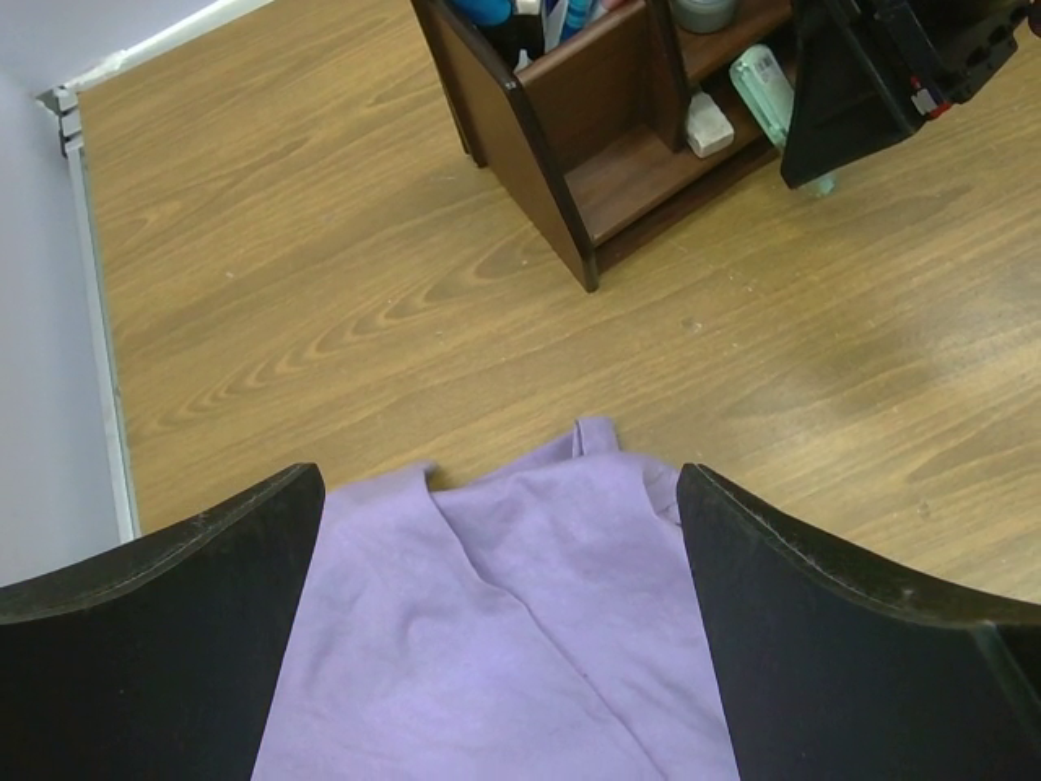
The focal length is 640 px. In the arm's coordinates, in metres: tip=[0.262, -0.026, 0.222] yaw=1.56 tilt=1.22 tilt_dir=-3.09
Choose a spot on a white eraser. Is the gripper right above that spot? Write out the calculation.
White eraser: at (709, 130)
Where the gripper would land: (581, 556)
Error right in the picture ≈ 0.081 m
Error up in the picture ≈ 0.214 m
Picture right, in the arm's axes = (cos(yaw), sin(yaw)) = (cos(1.56), sin(1.56)) = (0.011, 1.000)
Picture up, in the arm's axes = (-sin(yaw), cos(yaw)) = (-1.000, 0.011)
Move = error right × picture right + error up × picture up = 0.081 × (0.011, 1.000) + 0.214 × (-1.000, 0.011) = (-0.213, 0.083) m
New position = tip + move = (0.262, -0.026) + (-0.213, 0.083) = (0.049, 0.057) m
Distance to move = √((-0.213)² + 0.083²) = 0.229 m
Lined up (within 0.02 m)? 0.229 ≥ 0.02, so no
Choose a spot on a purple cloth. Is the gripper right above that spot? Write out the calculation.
Purple cloth: at (500, 627)
Where the gripper would land: (581, 556)
Error right in the picture ≈ -0.044 m
Error up in the picture ≈ -0.033 m
Picture right, in the arm's axes = (cos(yaw), sin(yaw)) = (cos(1.56), sin(1.56)) = (0.011, 1.000)
Picture up, in the arm's axes = (-sin(yaw), cos(yaw)) = (-1.000, 0.011)
Move = error right × picture right + error up × picture up = -0.044 × (0.011, 1.000) + (-0.033) × (-1.000, 0.011) = (0.033, -0.044) m
New position = tip + move = (0.262, -0.026) + (0.033, -0.044) = (0.295, -0.070) m
Distance to move = √(0.033² + (-0.044)²) = 0.055 m
Lined up (within 0.02 m)? 0.055 ≥ 0.02, so no
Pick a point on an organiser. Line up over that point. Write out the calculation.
Organiser: at (579, 134)
Where the gripper would land: (581, 556)
Error right in the picture ≈ 0.012 m
Error up in the picture ≈ 0.212 m
Picture right, in the arm's axes = (cos(yaw), sin(yaw)) = (cos(1.56), sin(1.56)) = (0.011, 1.000)
Picture up, in the arm's axes = (-sin(yaw), cos(yaw)) = (-1.000, 0.011)
Move = error right × picture right + error up × picture up = 0.012 × (0.011, 1.000) + 0.212 × (-1.000, 0.011) = (-0.212, 0.014) m
New position = tip + move = (0.262, -0.026) + (-0.212, 0.014) = (0.050, -0.012) m
Distance to move = √((-0.212)² + 0.014²) = 0.212 m
Already lined up (within 0.02 m)? 0.212 ≥ 0.02, so no
